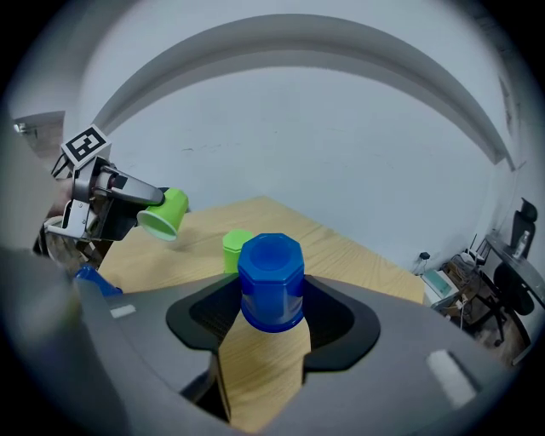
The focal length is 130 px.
The spot at pixel <301, 324> is at a depth of 14 centimetres.
The spot at pixel <323, 172> is at a depth of 51 centimetres.
The spot at pixel <370, 255> is at a depth of 24 centimetres.
The spot at pixel <353, 266> is at a depth of 22 centimetres.
The spot at pixel <339, 109> is at a depth of 40 centimetres.
